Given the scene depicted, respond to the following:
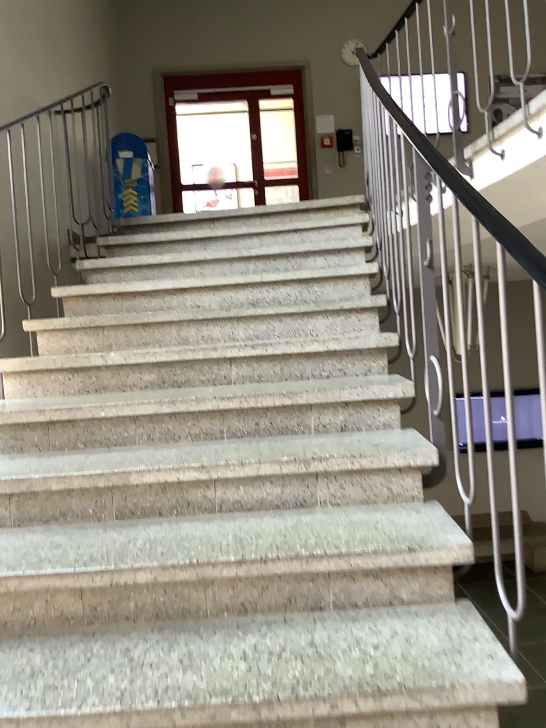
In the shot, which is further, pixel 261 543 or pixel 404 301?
pixel 404 301

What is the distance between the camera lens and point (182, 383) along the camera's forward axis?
2289 mm

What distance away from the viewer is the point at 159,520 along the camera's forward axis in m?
1.76

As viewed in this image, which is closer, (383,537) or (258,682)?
(258,682)

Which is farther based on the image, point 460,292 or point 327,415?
point 327,415

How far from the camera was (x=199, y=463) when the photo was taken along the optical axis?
182 centimetres

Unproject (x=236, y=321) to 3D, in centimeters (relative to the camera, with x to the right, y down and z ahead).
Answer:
(-16, -15, 267)

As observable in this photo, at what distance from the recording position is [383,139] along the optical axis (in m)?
2.70

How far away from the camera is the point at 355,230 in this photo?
11.1ft

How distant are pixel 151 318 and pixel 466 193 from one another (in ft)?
6.26

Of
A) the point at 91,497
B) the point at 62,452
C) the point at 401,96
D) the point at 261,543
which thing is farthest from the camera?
the point at 401,96

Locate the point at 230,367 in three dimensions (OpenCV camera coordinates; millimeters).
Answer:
(-164, 43, 2398)

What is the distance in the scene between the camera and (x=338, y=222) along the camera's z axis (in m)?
3.48

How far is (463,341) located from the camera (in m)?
1.52

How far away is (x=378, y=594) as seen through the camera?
4.90 ft

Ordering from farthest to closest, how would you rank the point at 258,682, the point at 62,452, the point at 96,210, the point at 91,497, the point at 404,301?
1. the point at 96,210
2. the point at 404,301
3. the point at 62,452
4. the point at 91,497
5. the point at 258,682

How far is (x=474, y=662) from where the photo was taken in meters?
1.22

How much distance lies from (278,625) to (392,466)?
0.56 meters

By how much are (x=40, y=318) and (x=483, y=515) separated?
7.70ft

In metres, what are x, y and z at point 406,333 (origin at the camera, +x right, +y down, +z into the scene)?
(0.48, -0.08, 2.14)

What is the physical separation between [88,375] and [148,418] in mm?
405

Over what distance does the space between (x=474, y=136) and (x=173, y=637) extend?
7.84 feet

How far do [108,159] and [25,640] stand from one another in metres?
3.32
